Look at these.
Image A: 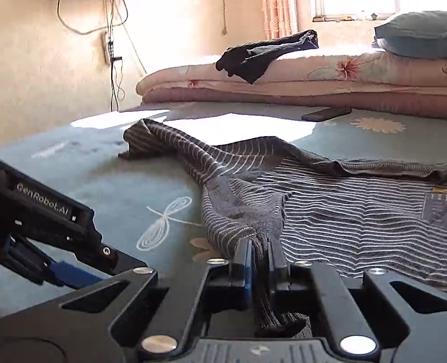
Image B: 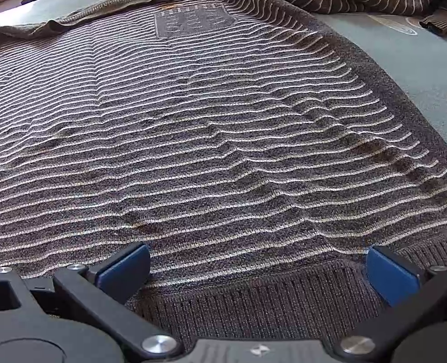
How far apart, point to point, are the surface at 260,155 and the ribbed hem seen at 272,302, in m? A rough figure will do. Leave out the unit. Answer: 0.09
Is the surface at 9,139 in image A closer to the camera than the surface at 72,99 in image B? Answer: No
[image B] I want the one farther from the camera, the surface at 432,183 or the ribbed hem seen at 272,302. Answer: surface at 432,183
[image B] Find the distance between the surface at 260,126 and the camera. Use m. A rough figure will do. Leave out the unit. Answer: 0.22
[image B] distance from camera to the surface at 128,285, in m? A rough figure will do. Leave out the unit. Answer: 0.12
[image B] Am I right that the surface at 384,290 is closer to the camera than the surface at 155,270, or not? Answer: Yes
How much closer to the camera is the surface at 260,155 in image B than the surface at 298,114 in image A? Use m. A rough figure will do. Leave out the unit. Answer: 0.79
